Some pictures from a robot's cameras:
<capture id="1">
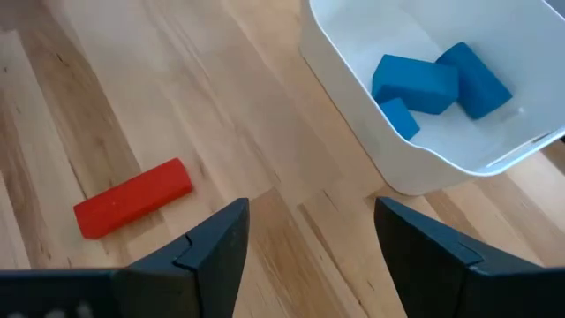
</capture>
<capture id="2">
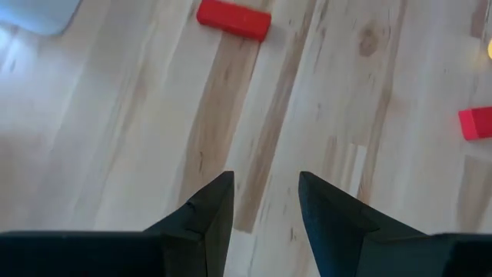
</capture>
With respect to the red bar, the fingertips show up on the left side of the frame.
